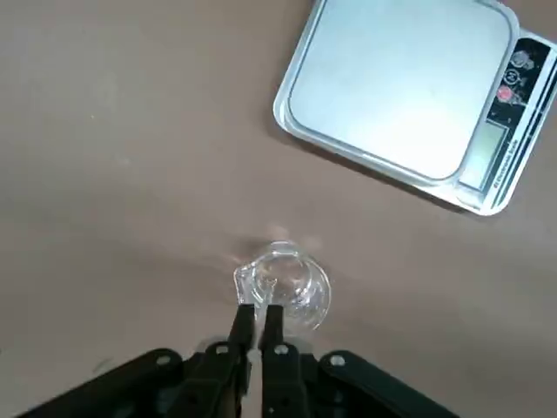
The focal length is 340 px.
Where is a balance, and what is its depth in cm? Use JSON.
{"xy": [430, 91], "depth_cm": 24.8}
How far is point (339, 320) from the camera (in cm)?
29.0
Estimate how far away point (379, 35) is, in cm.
24.6
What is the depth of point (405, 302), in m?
0.290
